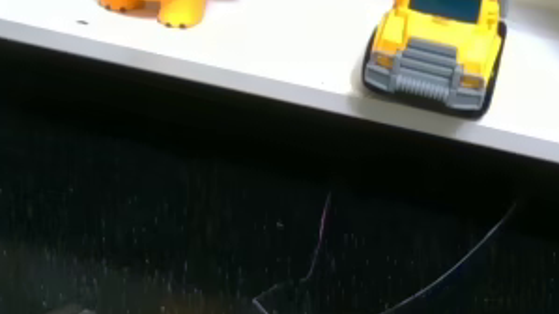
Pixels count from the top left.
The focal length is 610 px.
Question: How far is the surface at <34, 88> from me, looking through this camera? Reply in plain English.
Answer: Close to 47.6 cm.

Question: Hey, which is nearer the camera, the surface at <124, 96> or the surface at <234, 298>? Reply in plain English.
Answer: The surface at <234, 298> is closer to the camera.

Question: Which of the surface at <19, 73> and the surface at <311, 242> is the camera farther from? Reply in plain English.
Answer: The surface at <19, 73>, it's more distant.

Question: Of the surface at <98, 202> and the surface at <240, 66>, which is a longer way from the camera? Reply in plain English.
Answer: The surface at <98, 202> is the farther one.

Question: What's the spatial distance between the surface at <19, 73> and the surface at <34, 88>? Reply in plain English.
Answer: The distance is about 2.7 cm.

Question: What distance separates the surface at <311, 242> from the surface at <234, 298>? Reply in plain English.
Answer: About 6.2 cm.

